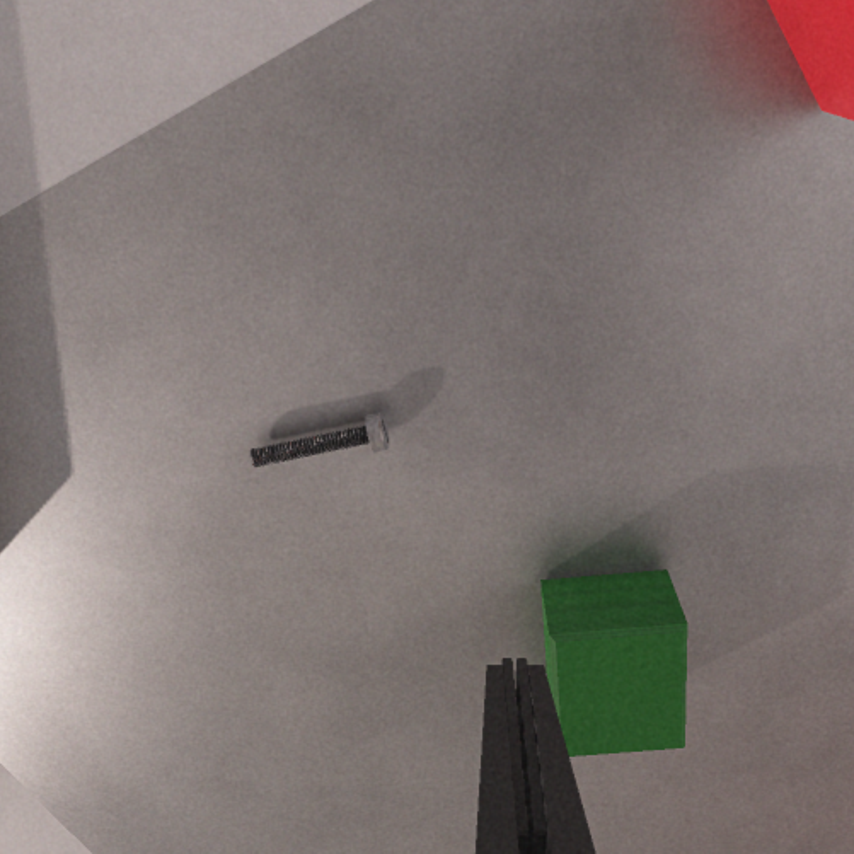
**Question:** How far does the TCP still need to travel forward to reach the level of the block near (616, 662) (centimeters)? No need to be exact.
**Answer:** 3cm

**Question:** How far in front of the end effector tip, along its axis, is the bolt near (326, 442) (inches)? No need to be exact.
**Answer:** 2in

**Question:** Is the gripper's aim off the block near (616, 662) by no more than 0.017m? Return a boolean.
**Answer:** false

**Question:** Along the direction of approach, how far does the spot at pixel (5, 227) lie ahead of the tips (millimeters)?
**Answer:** 52mm

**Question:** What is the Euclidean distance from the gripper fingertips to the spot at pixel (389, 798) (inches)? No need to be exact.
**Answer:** 4in

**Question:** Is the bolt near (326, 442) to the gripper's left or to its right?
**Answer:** left

